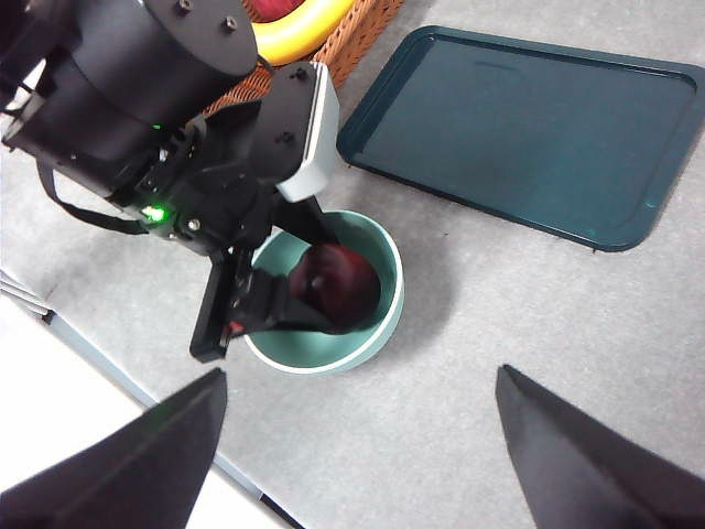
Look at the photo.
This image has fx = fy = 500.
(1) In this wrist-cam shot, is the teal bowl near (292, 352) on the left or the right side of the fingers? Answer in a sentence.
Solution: In the photo, the teal bowl near (292, 352) is found to the left of the gripper.
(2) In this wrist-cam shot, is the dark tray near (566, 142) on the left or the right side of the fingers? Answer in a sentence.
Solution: In the photo, the dark tray near (566, 142) is found to the right of the gripper.
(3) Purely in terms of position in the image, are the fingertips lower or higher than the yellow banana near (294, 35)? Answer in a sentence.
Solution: In the image, the fingertips appear lower than the yellow banana near (294, 35).
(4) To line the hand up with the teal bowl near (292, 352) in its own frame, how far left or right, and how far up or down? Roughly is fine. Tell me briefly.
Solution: Move 0.05m to the left and 0.11m down.
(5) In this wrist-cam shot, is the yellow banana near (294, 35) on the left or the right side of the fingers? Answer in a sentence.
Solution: In the photo, the yellow banana near (294, 35) is found to the left of the gripper.
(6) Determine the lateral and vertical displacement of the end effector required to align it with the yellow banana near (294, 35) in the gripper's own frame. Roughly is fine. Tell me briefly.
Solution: Move the gripper 0.06m to the left and 0.10m up.
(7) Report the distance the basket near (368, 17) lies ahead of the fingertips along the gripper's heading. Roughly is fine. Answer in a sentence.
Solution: In the pointing direction, the distance still to close between the jaws and the basket near (368, 17) is 0.42m.
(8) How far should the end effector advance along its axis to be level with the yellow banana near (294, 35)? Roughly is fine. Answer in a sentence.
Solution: Ignoring sideways offset, the yellow banana near (294, 35) is ahead of the fingertips along the gripper's pointing direction by 0.43m.
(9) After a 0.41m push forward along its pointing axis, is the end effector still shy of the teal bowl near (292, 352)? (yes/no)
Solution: No
